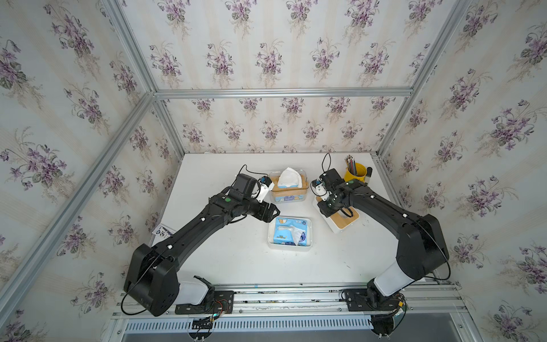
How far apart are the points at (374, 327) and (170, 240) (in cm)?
72.6
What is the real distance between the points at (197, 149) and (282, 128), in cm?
51.6
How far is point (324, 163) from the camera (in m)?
0.735
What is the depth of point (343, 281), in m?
0.796
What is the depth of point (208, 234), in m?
0.518
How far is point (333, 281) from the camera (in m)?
0.793
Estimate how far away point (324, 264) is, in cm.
83.7
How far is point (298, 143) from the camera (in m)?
1.237
